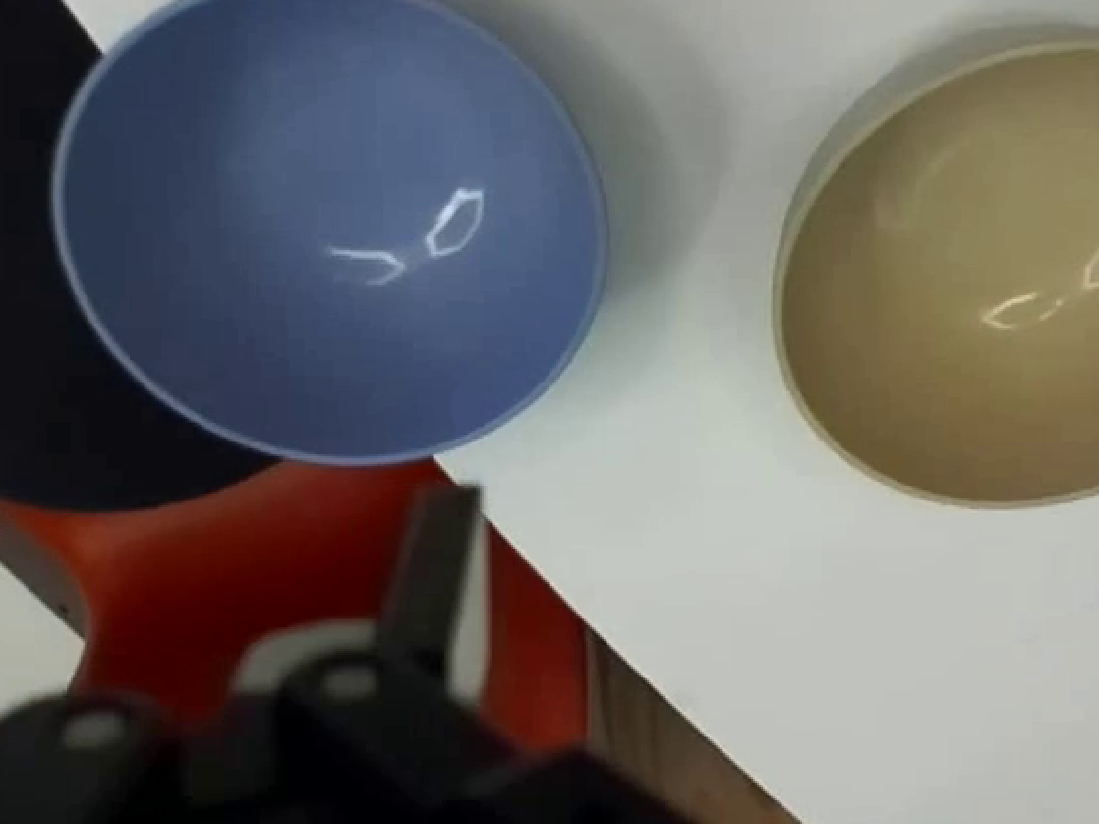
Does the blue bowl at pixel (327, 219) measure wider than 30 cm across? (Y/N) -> N.
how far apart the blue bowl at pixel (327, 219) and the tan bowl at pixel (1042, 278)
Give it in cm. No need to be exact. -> 23
